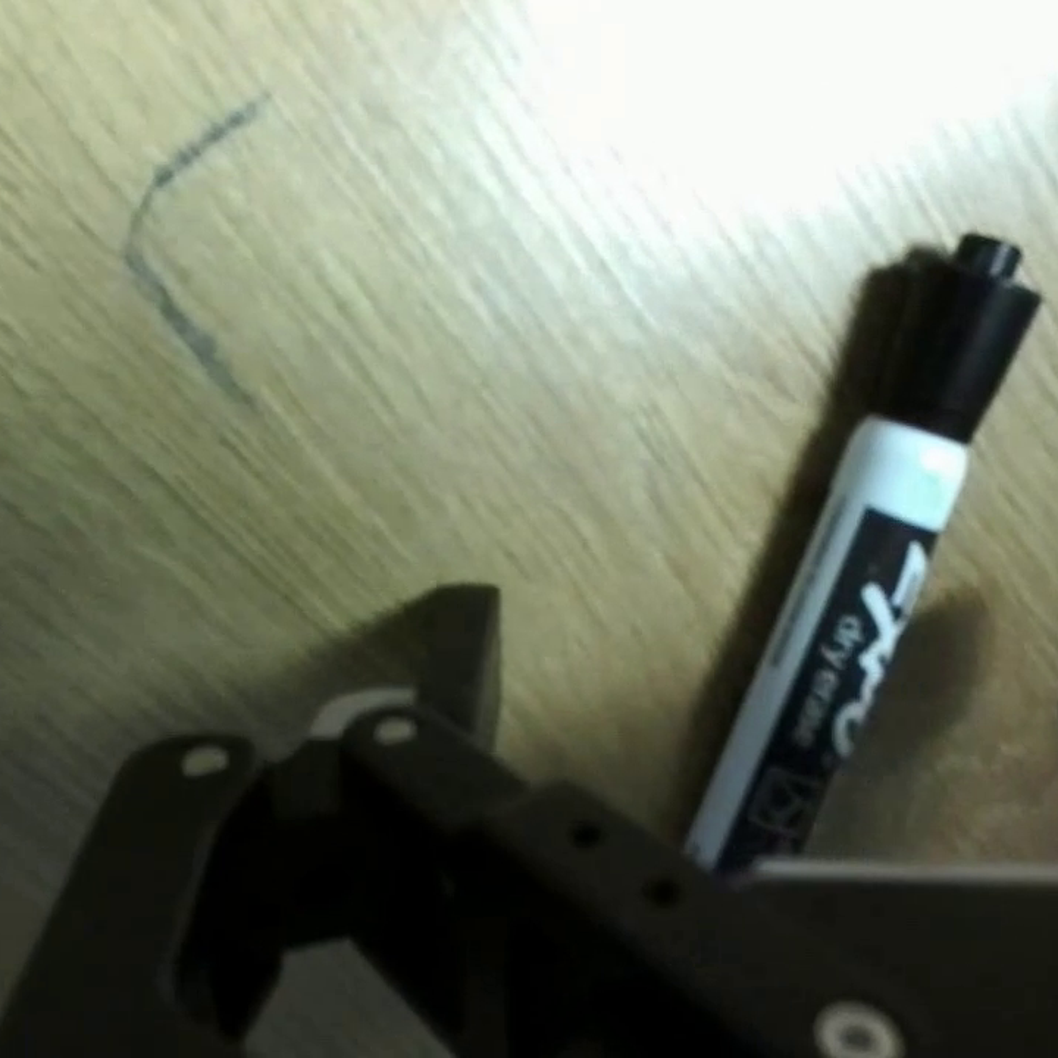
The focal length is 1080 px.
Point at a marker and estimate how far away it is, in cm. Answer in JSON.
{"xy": [864, 566], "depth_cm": 16.5}
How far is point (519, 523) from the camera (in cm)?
16.9
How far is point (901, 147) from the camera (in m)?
0.17
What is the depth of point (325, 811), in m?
0.11
